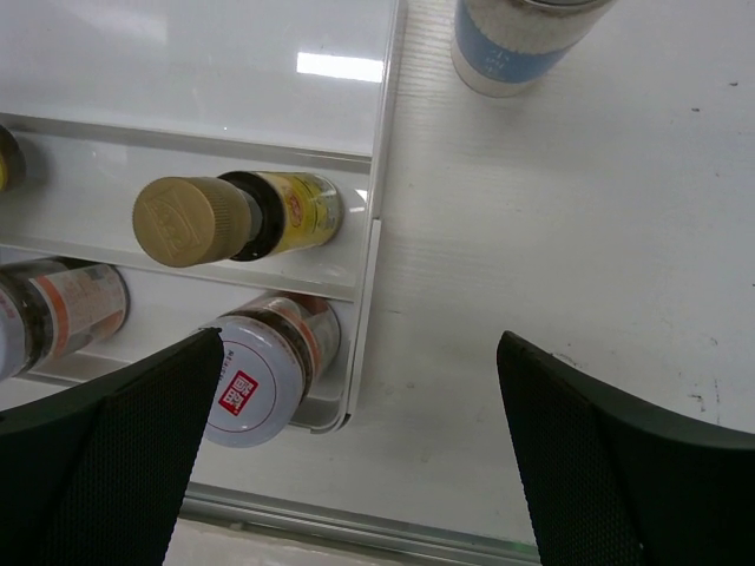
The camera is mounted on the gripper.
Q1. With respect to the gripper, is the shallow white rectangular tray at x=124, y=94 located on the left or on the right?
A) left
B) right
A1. A

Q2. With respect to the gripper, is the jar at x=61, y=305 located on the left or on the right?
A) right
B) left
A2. B

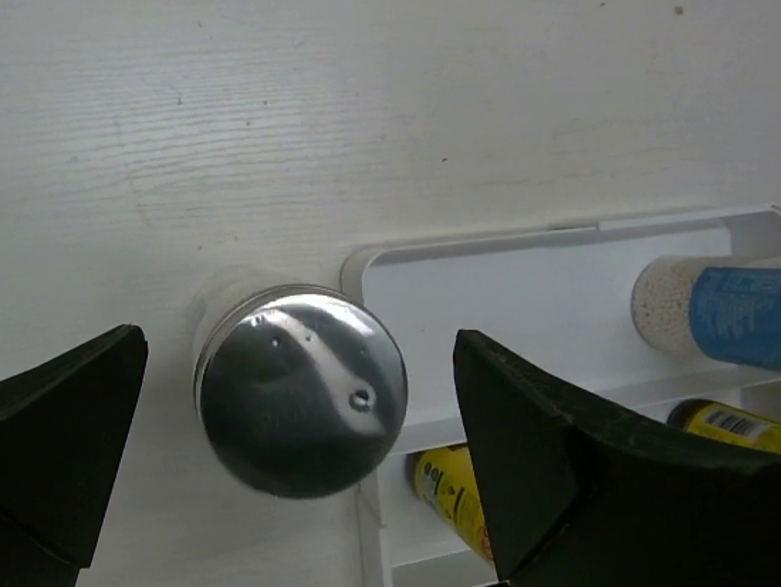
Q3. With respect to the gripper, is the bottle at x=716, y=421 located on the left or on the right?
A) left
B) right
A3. B

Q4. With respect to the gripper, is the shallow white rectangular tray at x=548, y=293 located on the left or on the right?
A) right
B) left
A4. A

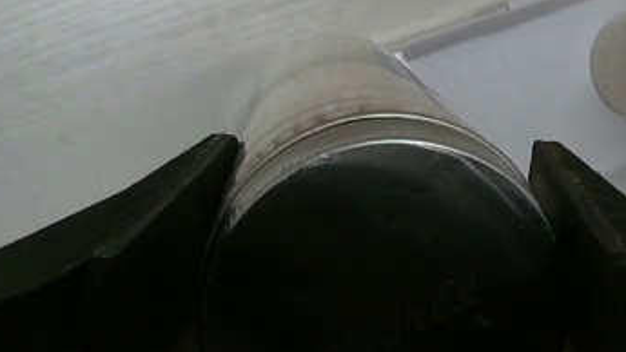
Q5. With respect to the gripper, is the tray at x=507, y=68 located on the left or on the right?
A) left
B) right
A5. B

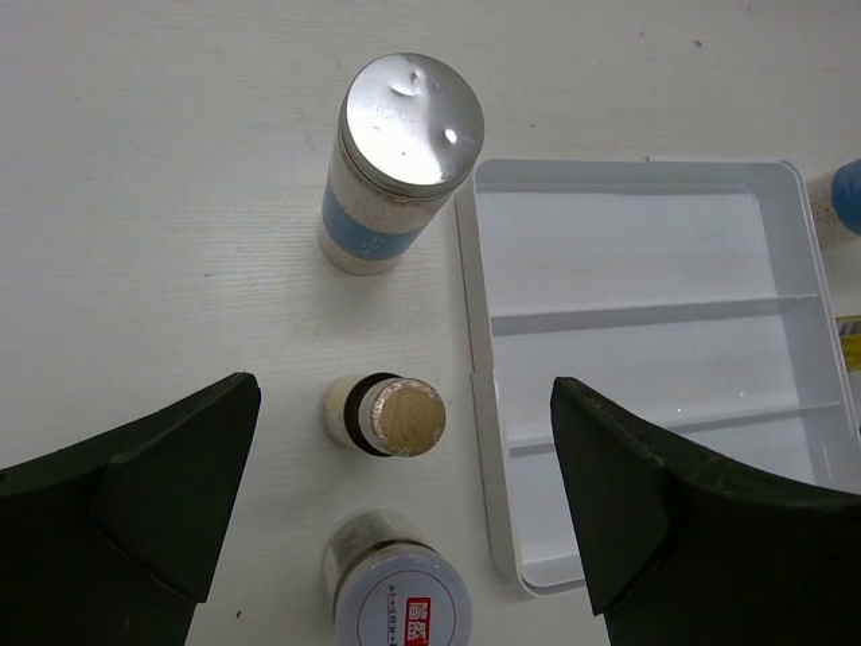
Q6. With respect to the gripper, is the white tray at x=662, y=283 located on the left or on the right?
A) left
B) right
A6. B

